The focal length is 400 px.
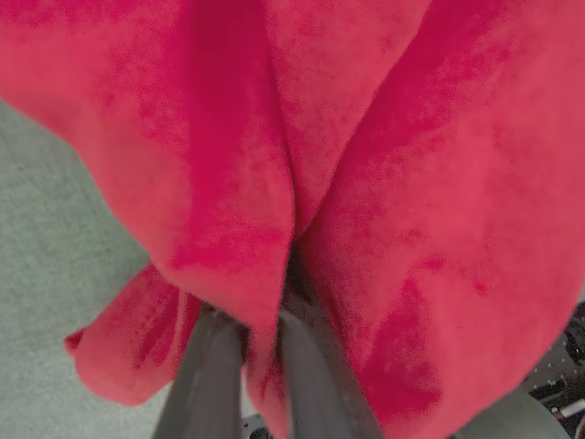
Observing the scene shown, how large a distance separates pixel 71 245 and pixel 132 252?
0.019 m

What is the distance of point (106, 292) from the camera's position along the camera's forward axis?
0.425 feet

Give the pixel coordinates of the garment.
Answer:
(313, 107)

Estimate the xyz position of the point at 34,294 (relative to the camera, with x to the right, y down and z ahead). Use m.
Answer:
(-0.084, 0.025, 0.124)

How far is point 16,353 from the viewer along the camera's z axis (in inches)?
5.27

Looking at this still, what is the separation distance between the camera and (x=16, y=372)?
138 millimetres

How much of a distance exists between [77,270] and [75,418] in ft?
0.236

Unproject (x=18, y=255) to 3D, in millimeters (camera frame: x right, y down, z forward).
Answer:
(-85, 12, 117)

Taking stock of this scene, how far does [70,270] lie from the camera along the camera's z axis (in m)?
0.123

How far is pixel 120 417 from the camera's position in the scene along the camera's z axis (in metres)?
0.161

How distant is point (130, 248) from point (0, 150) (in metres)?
0.047

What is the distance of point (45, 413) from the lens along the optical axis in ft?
0.492

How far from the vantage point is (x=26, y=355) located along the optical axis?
13.5 centimetres

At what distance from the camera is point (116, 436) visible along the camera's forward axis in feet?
0.542
